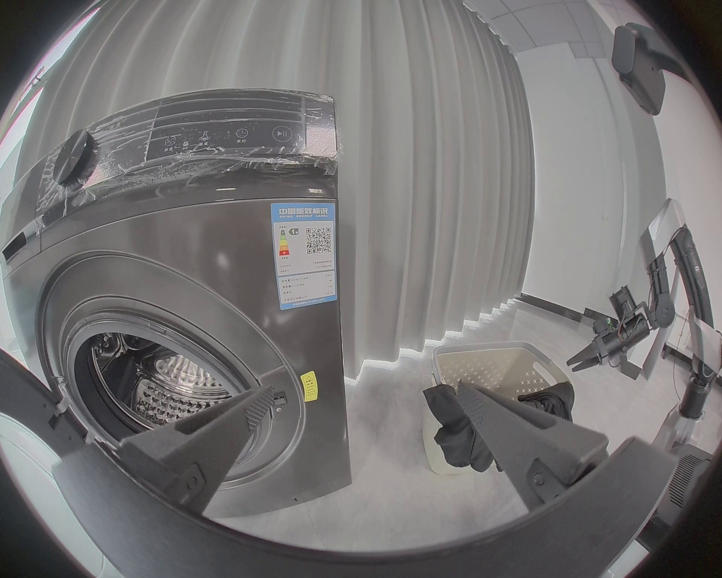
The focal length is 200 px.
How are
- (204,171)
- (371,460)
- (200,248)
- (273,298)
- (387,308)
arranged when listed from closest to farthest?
(204,171), (200,248), (273,298), (371,460), (387,308)

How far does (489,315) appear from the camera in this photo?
148.0cm

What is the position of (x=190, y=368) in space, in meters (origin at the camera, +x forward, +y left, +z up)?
(0.399, 0.460, -0.217)

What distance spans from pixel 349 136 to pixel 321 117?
516 mm

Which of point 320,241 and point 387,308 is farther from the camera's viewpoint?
point 387,308

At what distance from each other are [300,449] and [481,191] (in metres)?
1.327

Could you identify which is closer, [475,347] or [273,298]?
[273,298]

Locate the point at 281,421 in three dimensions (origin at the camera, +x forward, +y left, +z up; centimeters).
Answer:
(24.7, 11.9, -20.1)

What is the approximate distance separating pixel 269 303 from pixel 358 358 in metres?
0.734

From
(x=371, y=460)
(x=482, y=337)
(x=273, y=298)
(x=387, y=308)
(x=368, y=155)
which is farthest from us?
(x=482, y=337)

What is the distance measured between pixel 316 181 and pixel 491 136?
1.445 metres

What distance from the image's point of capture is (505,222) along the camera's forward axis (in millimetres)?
1190

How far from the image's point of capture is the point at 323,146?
0.533 ft

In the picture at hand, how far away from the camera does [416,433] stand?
1.929ft

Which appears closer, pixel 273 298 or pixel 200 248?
pixel 200 248

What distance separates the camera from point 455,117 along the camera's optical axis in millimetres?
734

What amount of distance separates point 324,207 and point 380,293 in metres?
0.688

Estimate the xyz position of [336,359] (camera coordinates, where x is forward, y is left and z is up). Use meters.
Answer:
(0.253, 0.032, -0.097)

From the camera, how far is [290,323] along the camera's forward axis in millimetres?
209

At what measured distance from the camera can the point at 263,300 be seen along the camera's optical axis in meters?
0.188

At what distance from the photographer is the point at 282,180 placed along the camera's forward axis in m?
0.162

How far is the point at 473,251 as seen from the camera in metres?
1.053

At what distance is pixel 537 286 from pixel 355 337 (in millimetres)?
2067
